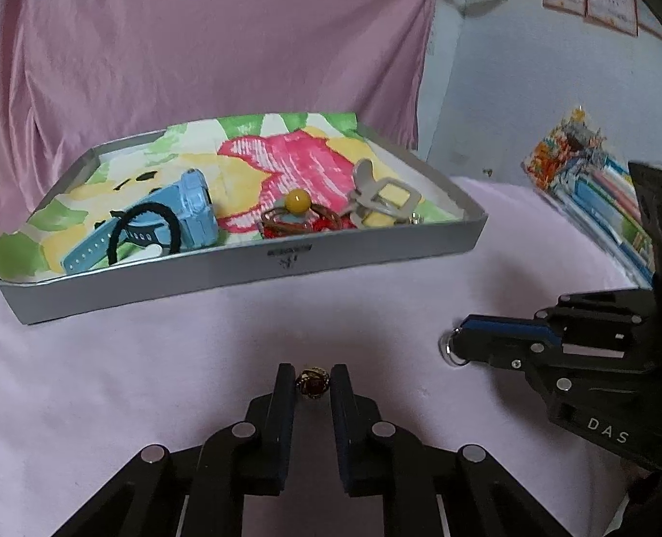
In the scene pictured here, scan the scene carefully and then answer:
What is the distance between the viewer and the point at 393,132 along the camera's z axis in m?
1.100

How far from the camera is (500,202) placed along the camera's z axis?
0.342m

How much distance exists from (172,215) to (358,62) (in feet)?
3.271

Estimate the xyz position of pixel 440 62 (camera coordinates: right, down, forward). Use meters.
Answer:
(0.497, -0.929, 1.028)

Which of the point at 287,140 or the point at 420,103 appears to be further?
the point at 420,103

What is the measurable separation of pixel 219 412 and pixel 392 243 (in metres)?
0.134

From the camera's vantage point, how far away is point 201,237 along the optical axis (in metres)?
0.161

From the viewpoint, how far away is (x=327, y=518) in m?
0.081

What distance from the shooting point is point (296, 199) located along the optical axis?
0.194 m

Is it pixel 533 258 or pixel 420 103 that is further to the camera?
pixel 420 103

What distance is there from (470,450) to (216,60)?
98.2cm

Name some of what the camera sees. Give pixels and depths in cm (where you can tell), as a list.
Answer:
- silver ring [450, 353]
- grey tray [288, 271]: 16.6 cm
- black hair tie [143, 233]
- red stone [313, 384]: 11.9 cm
- yellow-bead band [297, 201]
- blue watch [194, 204]: 15.2 cm

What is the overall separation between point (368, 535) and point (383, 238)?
15.2 cm

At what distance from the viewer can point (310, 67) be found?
0.813m

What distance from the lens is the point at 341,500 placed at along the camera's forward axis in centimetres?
8.7

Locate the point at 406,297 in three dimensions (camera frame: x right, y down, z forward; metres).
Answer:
(0.046, 0.017, 0.177)

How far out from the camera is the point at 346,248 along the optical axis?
168mm

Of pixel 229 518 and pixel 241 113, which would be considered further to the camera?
pixel 241 113
